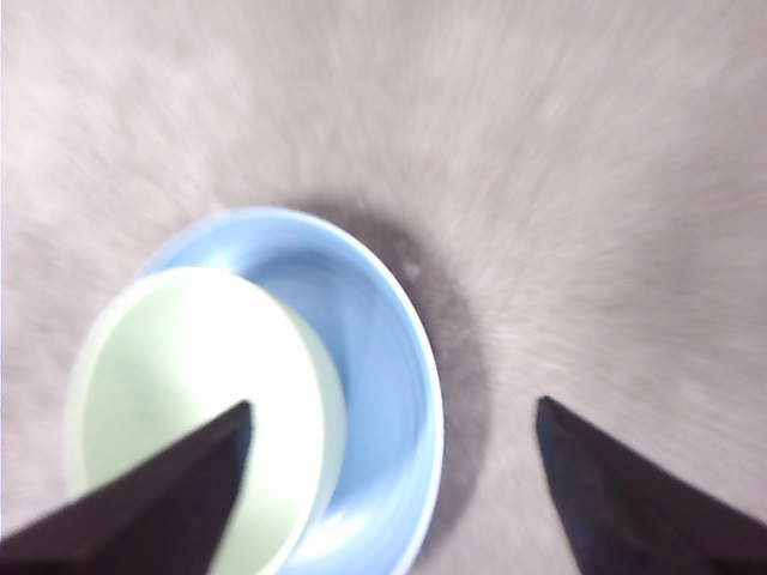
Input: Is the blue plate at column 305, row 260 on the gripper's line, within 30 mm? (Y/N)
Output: N
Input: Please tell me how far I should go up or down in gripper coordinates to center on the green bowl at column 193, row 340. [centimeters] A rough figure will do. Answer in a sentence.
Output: The up/down offset of the green bowl at column 193, row 340 from the tool axis, in the end effector's frame, is 5 cm down.
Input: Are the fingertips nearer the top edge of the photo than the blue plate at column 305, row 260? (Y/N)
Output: N.
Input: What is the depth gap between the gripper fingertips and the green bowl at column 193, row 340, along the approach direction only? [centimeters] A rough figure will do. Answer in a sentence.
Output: The approach-axis offset between the TCP and the green bowl at column 193, row 340 is 14 cm.
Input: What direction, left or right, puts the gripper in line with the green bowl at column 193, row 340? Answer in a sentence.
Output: Compared with the jaws, the green bowl at column 193, row 340 is off to the left.
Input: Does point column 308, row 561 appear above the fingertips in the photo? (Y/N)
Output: N.
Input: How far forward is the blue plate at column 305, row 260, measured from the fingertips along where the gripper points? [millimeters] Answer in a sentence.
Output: The gripper's remaining advance to be level with the blue plate at column 305, row 260 is 156 mm.
